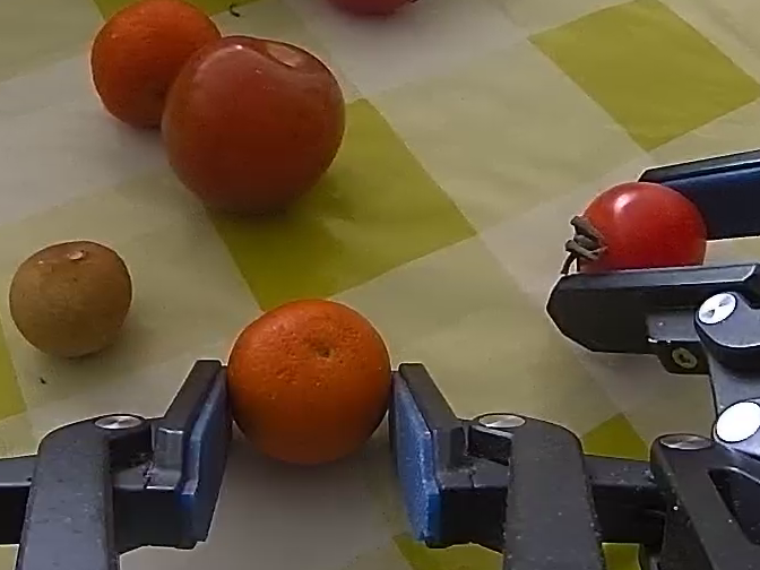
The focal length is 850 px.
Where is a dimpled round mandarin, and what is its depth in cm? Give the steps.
Location: (310, 379)
Endpoints: (304, 300), (314, 464)
Apparent span = sqrt((314 - 304)**2 + (464 - 300)**2) = 164 px
True span ~ 2.9 cm
Distance = focal length * true span / apparent span = 850 * 2.9 / 164 = 15.0 cm
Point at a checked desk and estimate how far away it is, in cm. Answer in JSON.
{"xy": [636, 43], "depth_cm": 25.0}
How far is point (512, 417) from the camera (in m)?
0.112
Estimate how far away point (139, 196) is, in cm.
21.2
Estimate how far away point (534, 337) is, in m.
0.181
